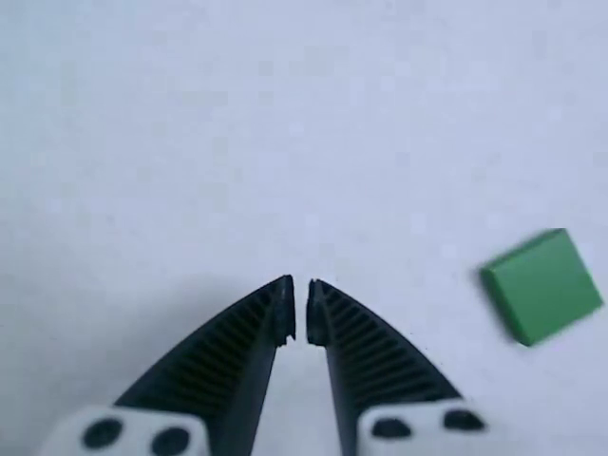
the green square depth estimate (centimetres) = 18
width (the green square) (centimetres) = 4
